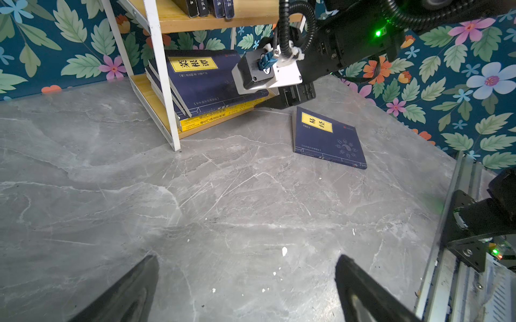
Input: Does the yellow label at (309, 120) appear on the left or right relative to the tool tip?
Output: right
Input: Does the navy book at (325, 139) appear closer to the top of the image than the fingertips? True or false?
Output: true
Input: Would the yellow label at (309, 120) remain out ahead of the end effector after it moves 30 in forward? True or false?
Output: false
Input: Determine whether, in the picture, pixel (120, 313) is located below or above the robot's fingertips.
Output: below
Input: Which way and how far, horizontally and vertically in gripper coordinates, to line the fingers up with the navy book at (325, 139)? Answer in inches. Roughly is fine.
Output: 8 in to the right, 3 in down
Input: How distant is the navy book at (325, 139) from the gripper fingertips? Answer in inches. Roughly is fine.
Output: 17 in
